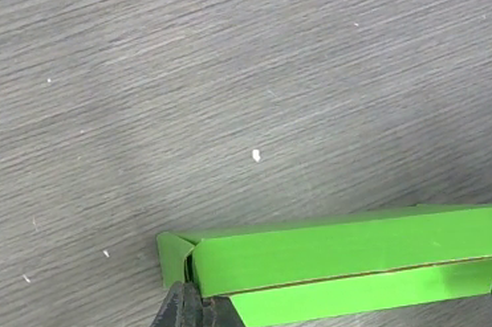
If I wanted my jaws lined up with the bright green paper box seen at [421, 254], how far would I slide sideways, in centimeters? Positive means right.
+6.4

Along the approach vector, what's the offset from the TCP to the bright green paper box, in centimeters?
1.0

